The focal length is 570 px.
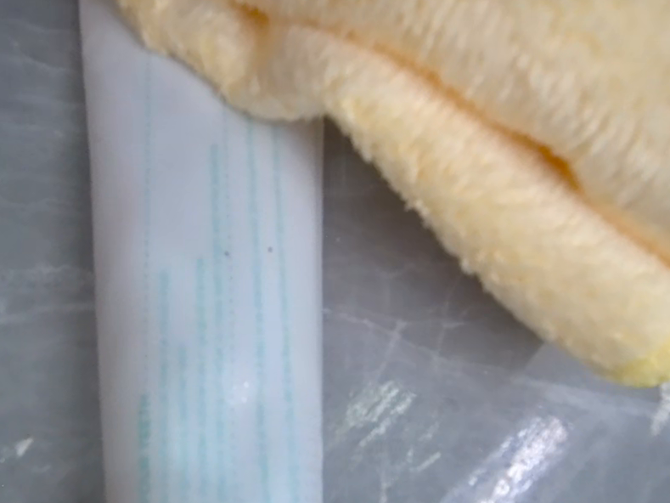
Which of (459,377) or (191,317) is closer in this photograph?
(191,317)

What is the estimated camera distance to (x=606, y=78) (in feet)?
0.278

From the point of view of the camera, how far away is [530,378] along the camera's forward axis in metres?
0.119

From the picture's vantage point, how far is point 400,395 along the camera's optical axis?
11.0 centimetres

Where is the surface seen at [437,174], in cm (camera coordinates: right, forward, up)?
(1.4, 9.0, 1.0)

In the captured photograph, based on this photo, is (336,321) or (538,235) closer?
(538,235)

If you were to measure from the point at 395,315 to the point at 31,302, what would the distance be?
0.225ft

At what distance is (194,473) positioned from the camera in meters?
0.076

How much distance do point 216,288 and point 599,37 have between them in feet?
0.194

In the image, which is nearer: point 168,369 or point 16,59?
point 168,369

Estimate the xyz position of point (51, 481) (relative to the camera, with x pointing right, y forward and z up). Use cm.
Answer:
(-4.9, 8.8, -3.7)

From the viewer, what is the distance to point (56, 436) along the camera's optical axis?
0.296 ft

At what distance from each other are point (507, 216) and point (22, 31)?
9.4 cm

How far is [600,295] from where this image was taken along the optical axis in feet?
0.288

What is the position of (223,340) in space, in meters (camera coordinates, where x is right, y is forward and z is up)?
(-0.017, 0.085, -0.013)

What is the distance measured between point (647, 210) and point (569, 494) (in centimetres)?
5.6

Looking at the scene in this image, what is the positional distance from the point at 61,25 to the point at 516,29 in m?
0.082

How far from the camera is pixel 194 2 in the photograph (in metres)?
0.099

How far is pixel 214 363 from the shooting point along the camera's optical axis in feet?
0.272

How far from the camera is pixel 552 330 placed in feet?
0.302

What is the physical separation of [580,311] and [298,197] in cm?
4.6
